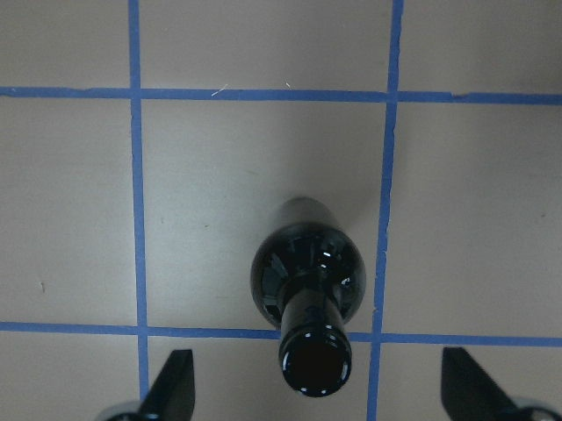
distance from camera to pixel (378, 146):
38.5 cm
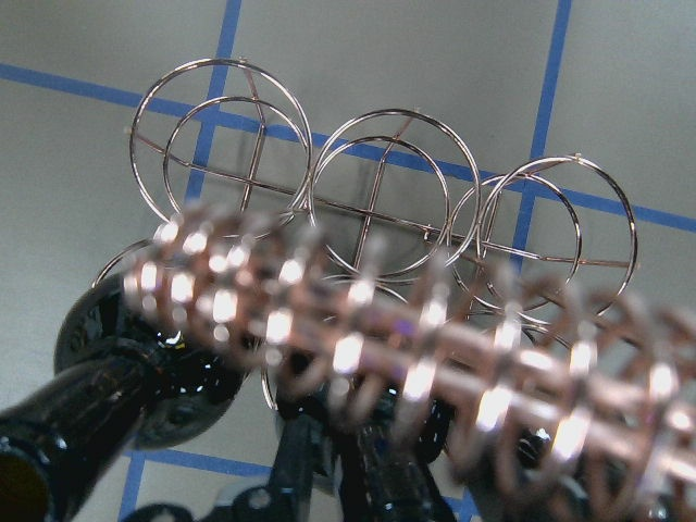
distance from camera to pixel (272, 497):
11.2 cm
